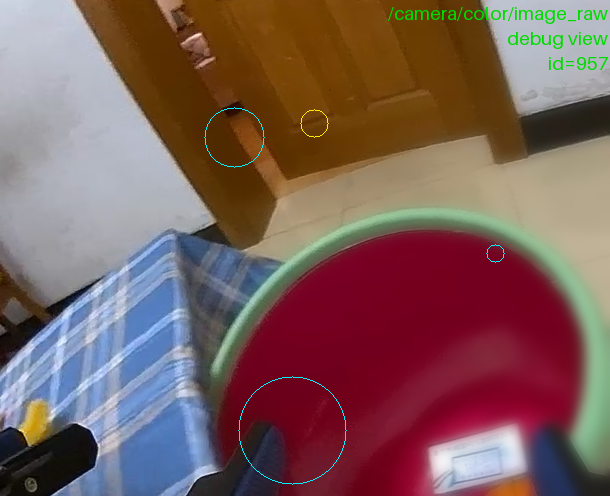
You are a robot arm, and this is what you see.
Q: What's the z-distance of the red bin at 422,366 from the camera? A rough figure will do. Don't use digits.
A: Three hundred seventy-seven millimetres
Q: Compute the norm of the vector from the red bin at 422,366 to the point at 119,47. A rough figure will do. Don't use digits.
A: One thousand two hundred sixty-six millimetres
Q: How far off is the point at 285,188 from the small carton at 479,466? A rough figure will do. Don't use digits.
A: One thousand five hundred twenty-nine millimetres
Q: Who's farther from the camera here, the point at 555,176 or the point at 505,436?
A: The point at 555,176
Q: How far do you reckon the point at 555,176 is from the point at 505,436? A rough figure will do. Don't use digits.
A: Nine hundred forty-four millimetres
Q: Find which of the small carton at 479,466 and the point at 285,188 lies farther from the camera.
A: The point at 285,188
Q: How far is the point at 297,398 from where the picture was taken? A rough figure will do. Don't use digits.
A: Three hundred forty-nine millimetres
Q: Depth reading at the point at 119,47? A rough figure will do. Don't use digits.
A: One thousand two hundred twenty millimetres
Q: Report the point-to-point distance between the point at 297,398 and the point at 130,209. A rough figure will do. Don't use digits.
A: One thousand four hundred seventeen millimetres
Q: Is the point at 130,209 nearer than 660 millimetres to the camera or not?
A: Nope
